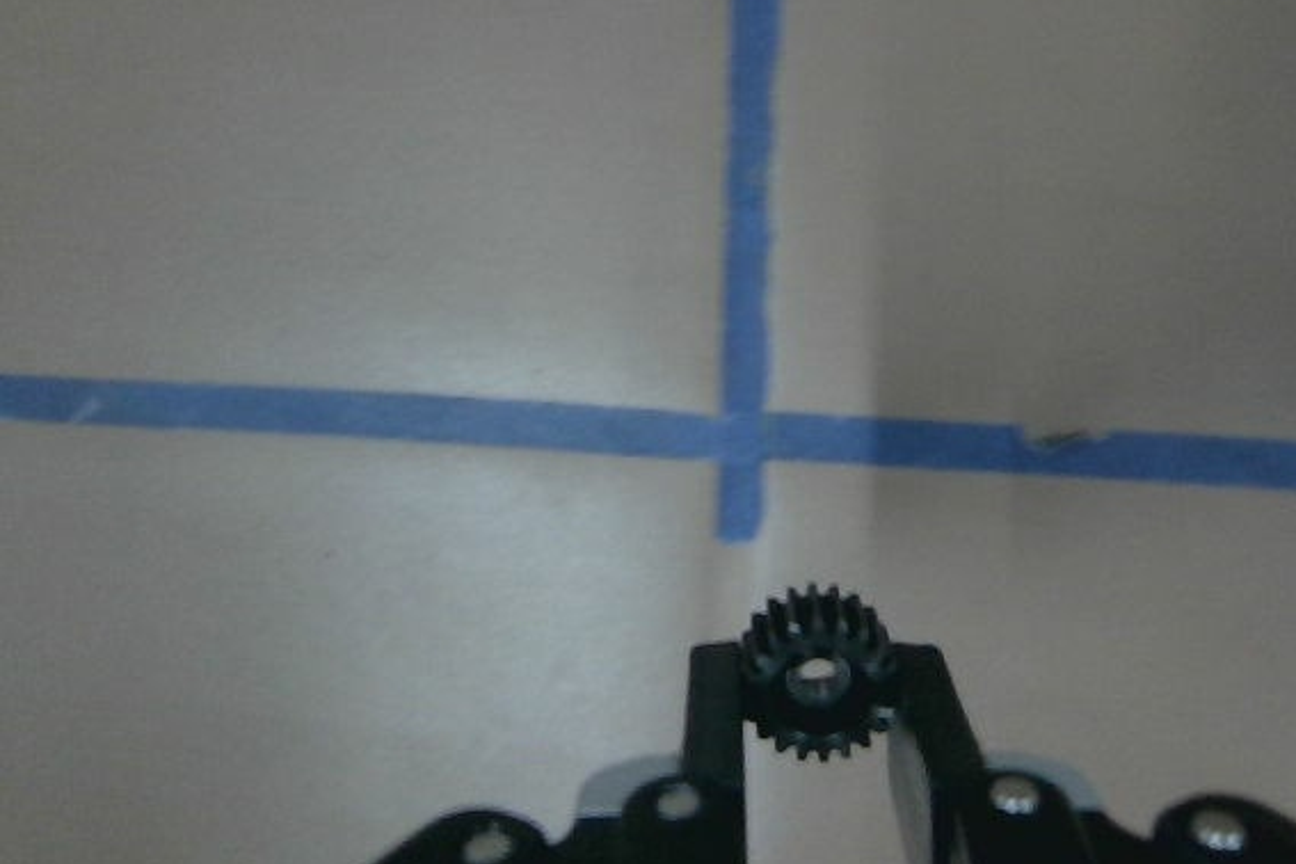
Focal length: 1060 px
| gripper opening for the small black bearing gear | 21 millimeters. |
